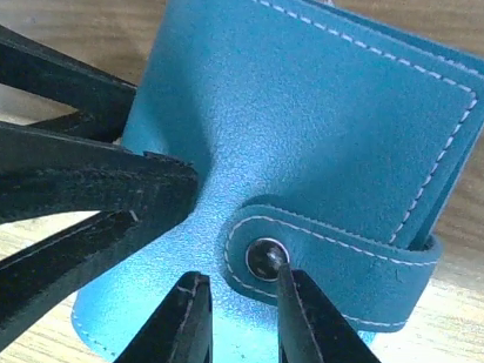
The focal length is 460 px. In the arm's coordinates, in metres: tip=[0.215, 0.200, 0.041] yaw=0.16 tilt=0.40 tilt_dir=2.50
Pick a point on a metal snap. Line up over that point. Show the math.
Metal snap: pixel (266, 254)
Spot straight below the gripper: (251, 285)
Error right in the image ~ 0.003 m
Error up in the image ~ 0.008 m
Image right, in the arm's axes = (cos(yaw), sin(yaw)) = (cos(0.16), sin(0.16)) = (0.987, 0.159)
Image up, in the arm's axes = (-sin(yaw), cos(yaw)) = (-0.159, 0.987)
Move = error right * image right + error up * image up = 0.003 * (0.987, 0.159) + 0.008 * (-0.159, 0.987) = (0.002, 0.008) m
New position = tip + move = (0.215, 0.200) + (0.002, 0.008) = (0.217, 0.208) m
Length of the move = sqrt(0.002**2 + 0.008**2) = 0.008 m
Lined up to begin with (within 0.02 m)? 0.008 < 0.02, so yes
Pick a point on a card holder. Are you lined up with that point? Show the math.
Card holder: pixel (328, 125)
Spot straight below the gripper: (251, 285)
Error right in the image ~ 0.015 m
Error up in the image ~ 0.035 m
Image right, in the arm's axes = (cos(yaw), sin(yaw)) = (cos(0.16), sin(0.16)) = (0.987, 0.159)
Image up, in the arm's axes = (-sin(yaw), cos(yaw)) = (-0.159, 0.987)
Move = error right * image right + error up * image up = 0.015 * (0.987, 0.159) + 0.035 * (-0.159, 0.987) = (0.009, 0.037) m
New position = tip + move = (0.215, 0.200) + (0.009, 0.037) = (0.224, 0.237) m
Length of the move = sqrt(0.009**2 + 0.037**2) = 0.038 m
Lined up (within 0.02 m)? 0.038 >= 0.02, so no
